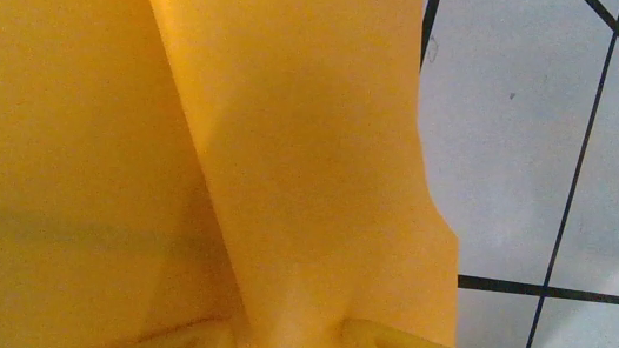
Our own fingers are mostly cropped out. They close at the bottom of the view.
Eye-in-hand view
What offset, measured in the gripper's frame, separates the fingertips from the orange-yellow paper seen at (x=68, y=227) in metres? Roughly is fine.
left: 0.03, up: 0.03, back: 0.01

